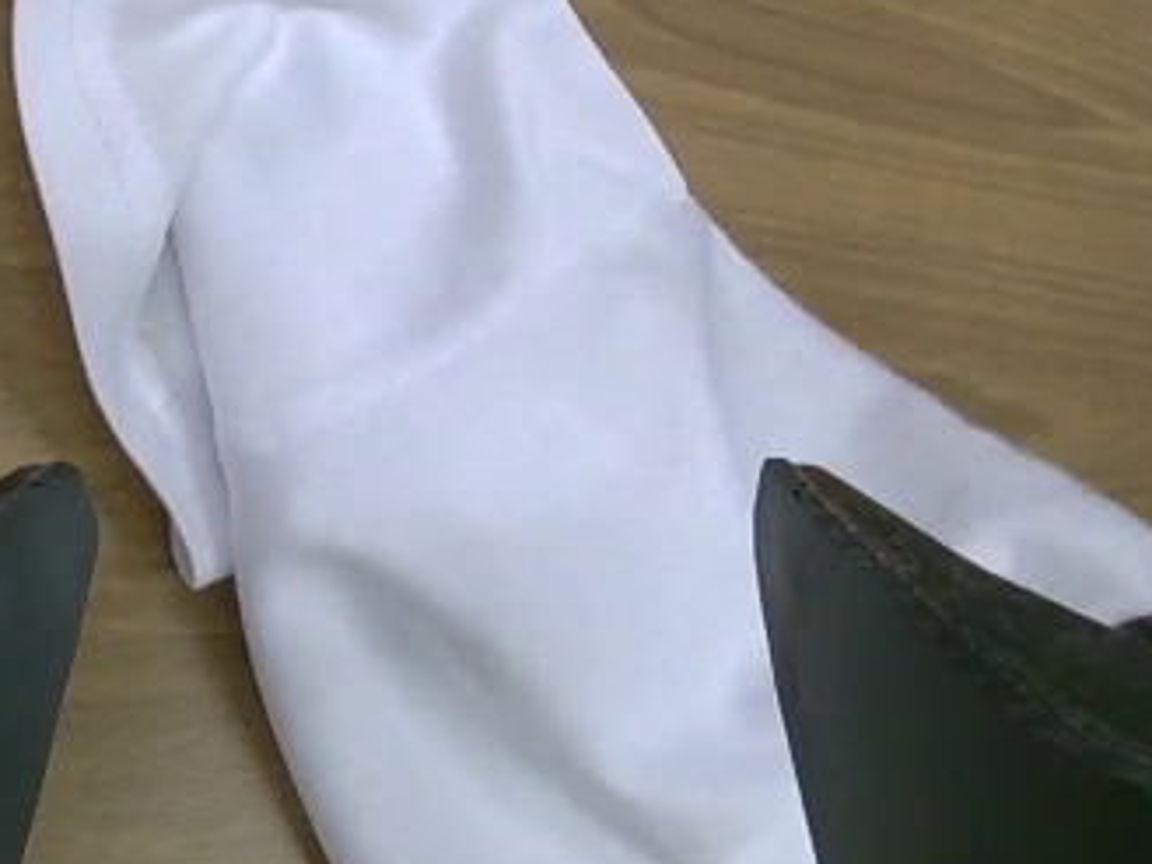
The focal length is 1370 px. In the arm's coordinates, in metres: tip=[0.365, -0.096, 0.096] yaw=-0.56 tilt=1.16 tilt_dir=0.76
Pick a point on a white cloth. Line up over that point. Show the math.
White cloth: at (439, 365)
Where the gripper would land: (218, 529)
Gap right in the picture ≈ 0.033 m
Gap up in the picture ≈ 0.027 m
Picture right, in the arm's axes = (cos(yaw), sin(yaw)) = (cos(-0.56), sin(-0.56)) = (0.847, -0.531)
Picture up, in the arm's axes = (-sin(yaw), cos(yaw)) = (0.531, 0.847)
Move = gap right · picture right + gap up · picture up = 0.033 · (0.847, -0.531) + 0.027 · (0.531, 0.847) = (0.042, 0.005) m
New position = tip + move = (0.365, -0.096) + (0.042, 0.005) = (0.407, -0.091) m
Distance to move = √(0.042² + 0.005²) = 0.042 m
Already lined up (within 0.02 m)? 0.042 ≥ 0.02, so no
